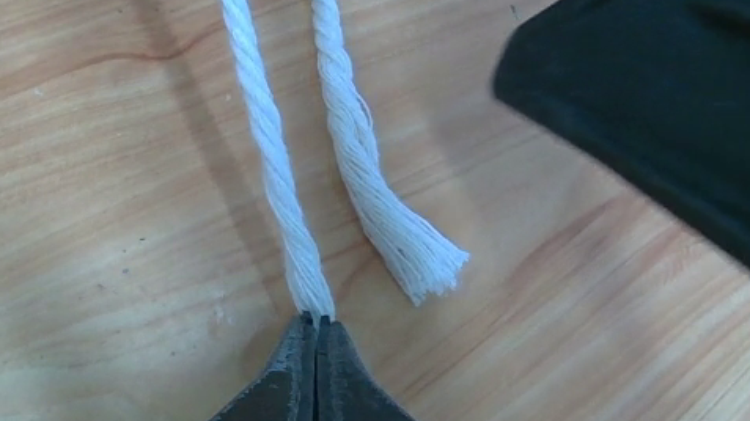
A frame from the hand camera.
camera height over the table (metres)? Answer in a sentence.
The camera is at 0.149 m.
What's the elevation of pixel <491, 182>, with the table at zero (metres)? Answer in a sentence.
Its height is 0.000 m.
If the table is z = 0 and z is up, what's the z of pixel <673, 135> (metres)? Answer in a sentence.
It's 0.083 m up.
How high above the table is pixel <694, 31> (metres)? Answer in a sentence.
It's 0.088 m up.
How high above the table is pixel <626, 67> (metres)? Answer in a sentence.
Its height is 0.078 m.
